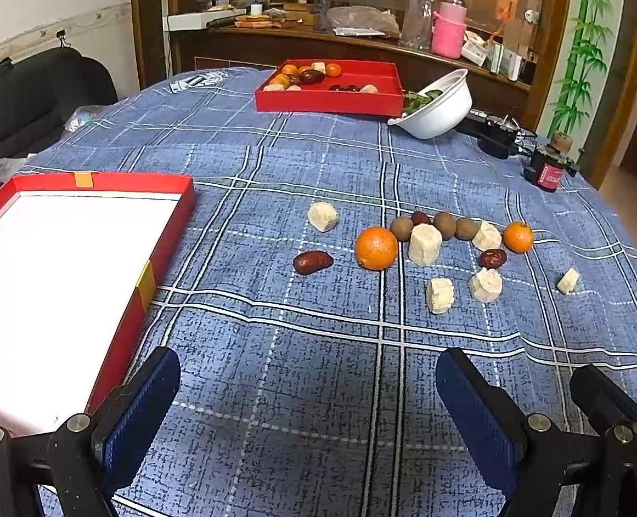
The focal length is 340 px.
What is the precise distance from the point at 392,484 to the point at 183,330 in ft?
0.53

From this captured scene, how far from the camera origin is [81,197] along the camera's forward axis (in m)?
0.30

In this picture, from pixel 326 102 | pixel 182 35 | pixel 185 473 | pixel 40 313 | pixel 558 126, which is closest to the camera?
pixel 185 473

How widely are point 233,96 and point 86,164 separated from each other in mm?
293

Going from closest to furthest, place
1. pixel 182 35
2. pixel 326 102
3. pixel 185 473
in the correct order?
pixel 185 473 < pixel 326 102 < pixel 182 35

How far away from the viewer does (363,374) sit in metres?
0.20

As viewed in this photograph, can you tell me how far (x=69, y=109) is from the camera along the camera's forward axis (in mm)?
915

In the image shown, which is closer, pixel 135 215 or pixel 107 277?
pixel 107 277

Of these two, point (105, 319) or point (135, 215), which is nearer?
point (105, 319)

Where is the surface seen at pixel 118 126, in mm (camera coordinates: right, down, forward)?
(-317, -212, 441)

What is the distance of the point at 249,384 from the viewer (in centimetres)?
18.9

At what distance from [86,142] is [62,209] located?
18.1 centimetres

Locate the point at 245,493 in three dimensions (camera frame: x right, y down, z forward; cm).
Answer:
(-3.6, 12.2, 14.2)

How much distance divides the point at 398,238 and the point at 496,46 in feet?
2.25

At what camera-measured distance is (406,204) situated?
1.116 ft

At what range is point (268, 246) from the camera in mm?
278

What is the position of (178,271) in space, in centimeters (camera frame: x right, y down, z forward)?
(-10.9, 1.0, 24.9)

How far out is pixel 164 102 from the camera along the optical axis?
1.687 ft

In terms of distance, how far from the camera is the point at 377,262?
25.6cm

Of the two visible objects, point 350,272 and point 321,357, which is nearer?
point 321,357

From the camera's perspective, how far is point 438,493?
146 millimetres

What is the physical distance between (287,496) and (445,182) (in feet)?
1.15

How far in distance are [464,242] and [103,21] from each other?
1.71 metres
